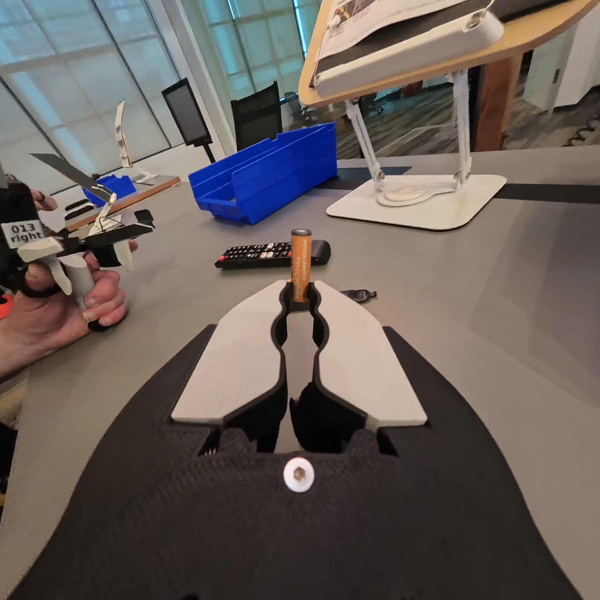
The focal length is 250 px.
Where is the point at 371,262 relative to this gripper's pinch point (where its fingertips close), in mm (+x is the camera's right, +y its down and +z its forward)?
(86, -37, 158)

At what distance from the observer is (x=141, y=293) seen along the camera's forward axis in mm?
411

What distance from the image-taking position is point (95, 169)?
400.7 cm

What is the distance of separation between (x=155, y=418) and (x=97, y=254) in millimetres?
378

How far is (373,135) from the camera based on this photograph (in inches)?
162.18

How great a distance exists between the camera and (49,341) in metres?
0.331

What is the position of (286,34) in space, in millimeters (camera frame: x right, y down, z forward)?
(-269, -5142, 4876)

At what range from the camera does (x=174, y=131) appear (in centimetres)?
446.8

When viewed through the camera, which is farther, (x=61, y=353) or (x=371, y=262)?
(x=61, y=353)

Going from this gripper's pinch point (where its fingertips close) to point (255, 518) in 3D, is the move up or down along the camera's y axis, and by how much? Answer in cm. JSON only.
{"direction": "down", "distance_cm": 4.7}

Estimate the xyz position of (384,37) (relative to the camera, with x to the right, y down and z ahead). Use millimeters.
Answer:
(96, -298, 286)

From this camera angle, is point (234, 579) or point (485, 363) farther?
point (485, 363)

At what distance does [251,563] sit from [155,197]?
1.905m

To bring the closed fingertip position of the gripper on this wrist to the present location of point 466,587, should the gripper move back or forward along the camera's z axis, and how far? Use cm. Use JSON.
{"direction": "back", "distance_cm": 10.6}

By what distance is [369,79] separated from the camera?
0.295 m

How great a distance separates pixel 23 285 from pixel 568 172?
2.190 feet

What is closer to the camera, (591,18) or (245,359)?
(245,359)

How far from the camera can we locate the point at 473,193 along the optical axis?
347mm

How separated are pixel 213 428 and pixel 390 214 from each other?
1.242 ft

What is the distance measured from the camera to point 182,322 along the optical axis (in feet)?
1.036

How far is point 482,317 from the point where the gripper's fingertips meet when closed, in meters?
0.160

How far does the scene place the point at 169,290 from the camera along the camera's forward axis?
39.6cm

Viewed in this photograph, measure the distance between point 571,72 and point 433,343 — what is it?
3.987 metres

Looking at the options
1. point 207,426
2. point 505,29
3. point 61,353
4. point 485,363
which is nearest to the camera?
point 207,426

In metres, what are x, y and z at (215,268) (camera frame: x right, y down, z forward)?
(-0.137, -0.051, 0.407)

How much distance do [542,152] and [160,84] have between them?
18.659 feet

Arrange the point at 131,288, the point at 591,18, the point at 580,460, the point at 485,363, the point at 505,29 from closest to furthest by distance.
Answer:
the point at 580,460 → the point at 485,363 → the point at 505,29 → the point at 131,288 → the point at 591,18
